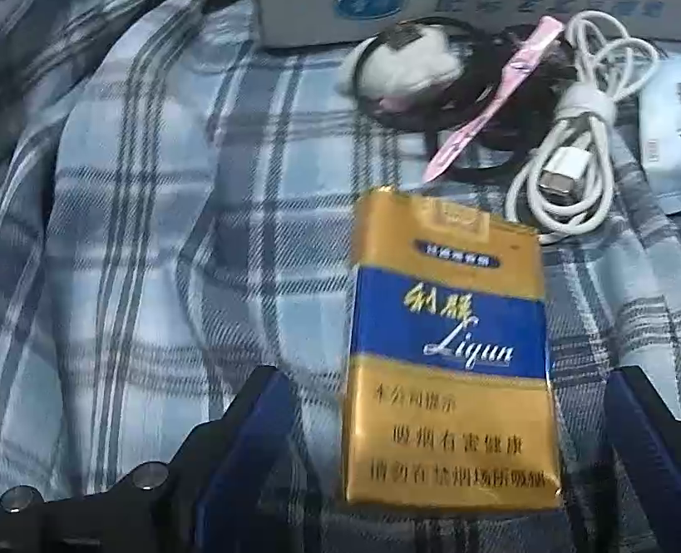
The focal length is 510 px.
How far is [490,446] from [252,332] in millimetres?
73

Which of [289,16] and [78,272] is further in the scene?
[289,16]

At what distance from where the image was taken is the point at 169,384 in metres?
0.144

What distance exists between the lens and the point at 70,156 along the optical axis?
16.3cm

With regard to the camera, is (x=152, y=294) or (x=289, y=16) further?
(x=289, y=16)

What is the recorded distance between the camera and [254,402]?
100mm

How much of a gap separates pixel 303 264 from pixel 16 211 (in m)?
0.100

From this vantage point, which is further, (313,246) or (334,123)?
(334,123)

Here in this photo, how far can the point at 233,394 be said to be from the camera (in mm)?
140

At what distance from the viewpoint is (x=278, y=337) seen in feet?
0.498

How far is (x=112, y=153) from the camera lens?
17.0 centimetres

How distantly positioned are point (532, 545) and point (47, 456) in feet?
0.440

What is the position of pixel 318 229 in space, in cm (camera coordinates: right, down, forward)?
(-0.7, -1.5, 17.0)

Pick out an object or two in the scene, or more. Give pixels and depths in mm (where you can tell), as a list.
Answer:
- coiled white cable (574, 142)
- plaid shirt (117, 217): 172 mm
- cardboard box (450, 1): 192 mm
- pink hair clip (500, 101): 166 mm
- black hair tie (420, 120)

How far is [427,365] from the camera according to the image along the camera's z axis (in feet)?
0.392

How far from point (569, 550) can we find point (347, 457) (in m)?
0.068

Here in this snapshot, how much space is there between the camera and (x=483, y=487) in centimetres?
10.7

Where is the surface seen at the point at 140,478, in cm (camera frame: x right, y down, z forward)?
(-3.6, 3.4, 7.9)
